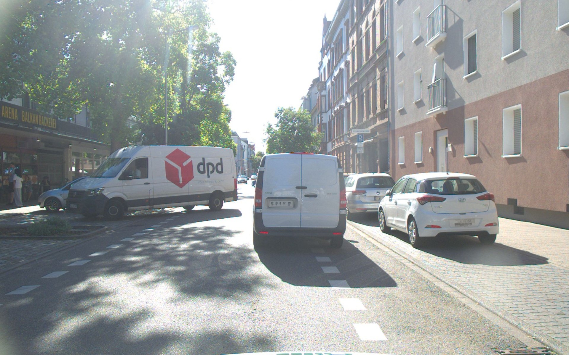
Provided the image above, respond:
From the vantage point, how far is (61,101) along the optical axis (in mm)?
22866

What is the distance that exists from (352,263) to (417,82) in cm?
1704

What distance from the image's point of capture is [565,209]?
11721mm

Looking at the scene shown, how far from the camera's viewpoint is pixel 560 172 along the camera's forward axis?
11.9 metres

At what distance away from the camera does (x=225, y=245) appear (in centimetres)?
1011

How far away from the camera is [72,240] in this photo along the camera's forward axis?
11.6 metres

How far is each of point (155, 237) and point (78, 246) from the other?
1744 millimetres

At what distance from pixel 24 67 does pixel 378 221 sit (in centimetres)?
1105

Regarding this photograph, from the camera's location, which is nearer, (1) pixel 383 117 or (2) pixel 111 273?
(2) pixel 111 273

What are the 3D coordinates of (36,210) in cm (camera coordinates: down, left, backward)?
(147, 1076, -2035)

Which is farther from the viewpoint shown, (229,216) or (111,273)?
(229,216)

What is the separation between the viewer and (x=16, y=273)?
26.4 feet

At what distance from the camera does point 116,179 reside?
16.2m

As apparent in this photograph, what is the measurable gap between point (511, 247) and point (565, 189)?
3437 millimetres

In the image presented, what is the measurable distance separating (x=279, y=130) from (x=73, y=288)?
41.0 metres

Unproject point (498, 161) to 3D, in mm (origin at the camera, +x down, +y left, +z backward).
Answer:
(-388, -6602, -15063)

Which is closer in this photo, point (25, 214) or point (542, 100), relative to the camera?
point (542, 100)

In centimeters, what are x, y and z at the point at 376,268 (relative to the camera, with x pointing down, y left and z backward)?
(145, -142, -777)

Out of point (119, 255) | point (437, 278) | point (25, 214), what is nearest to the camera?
point (437, 278)

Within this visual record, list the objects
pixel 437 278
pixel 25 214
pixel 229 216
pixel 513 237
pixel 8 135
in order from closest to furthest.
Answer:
1. pixel 437 278
2. pixel 513 237
3. pixel 229 216
4. pixel 25 214
5. pixel 8 135

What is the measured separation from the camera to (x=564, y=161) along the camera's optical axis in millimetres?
11730

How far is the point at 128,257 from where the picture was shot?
908 centimetres

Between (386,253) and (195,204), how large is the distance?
10.9 m
